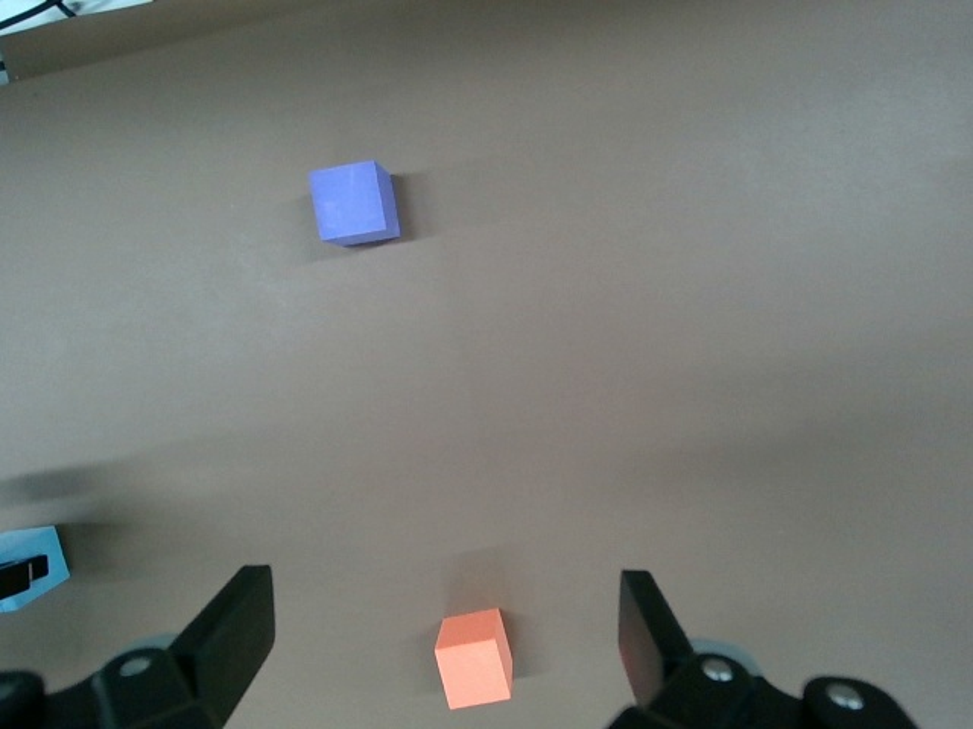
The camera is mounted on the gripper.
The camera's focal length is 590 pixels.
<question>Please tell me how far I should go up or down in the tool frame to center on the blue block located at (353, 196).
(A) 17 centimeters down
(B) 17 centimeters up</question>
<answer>B</answer>
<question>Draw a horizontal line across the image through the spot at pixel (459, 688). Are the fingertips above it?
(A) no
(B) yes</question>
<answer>B</answer>
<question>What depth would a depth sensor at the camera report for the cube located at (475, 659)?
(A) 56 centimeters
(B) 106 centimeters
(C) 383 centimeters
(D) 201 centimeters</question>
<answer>A</answer>
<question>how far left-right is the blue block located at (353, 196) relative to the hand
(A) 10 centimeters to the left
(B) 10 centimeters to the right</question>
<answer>A</answer>
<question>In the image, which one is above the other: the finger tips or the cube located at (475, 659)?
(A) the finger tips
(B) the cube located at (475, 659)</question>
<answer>A</answer>
